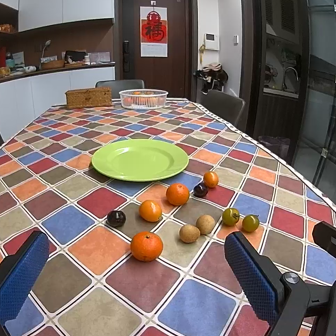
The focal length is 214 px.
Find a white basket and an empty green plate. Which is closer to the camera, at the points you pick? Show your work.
White basket: pixel (143, 98), depth ~ 102.4 cm
Empty green plate: pixel (140, 160), depth ~ 51.2 cm
Comparison: 51.2 < 102.4
Answer: empty green plate
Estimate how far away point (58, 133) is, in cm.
74.3
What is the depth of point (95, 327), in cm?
17.7
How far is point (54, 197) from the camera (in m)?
0.387
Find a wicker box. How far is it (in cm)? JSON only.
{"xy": [88, 98], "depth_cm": 111.3}
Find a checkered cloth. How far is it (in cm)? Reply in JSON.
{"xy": [104, 301], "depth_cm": 20.7}
